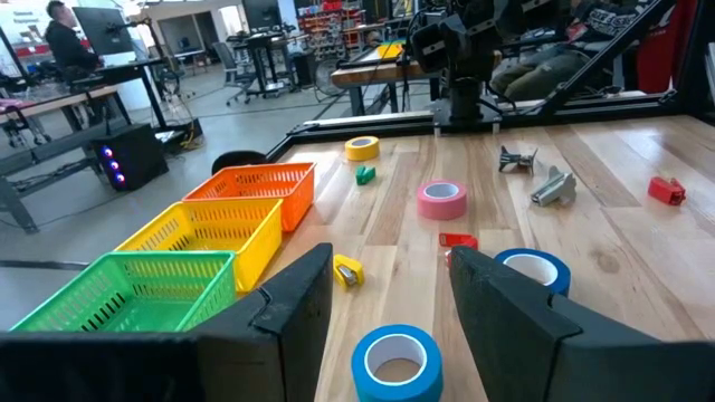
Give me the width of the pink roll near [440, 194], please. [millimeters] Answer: roughly 58 millimeters
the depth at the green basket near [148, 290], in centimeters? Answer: That's 37.0 centimeters.
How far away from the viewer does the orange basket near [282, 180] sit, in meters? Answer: It's 0.536 meters away.
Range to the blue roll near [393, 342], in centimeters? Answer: The depth is 26.3 centimeters.
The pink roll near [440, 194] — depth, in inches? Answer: 18.3 inches.
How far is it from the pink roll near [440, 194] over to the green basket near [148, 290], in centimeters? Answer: About 35.0 centimeters, straight-line.
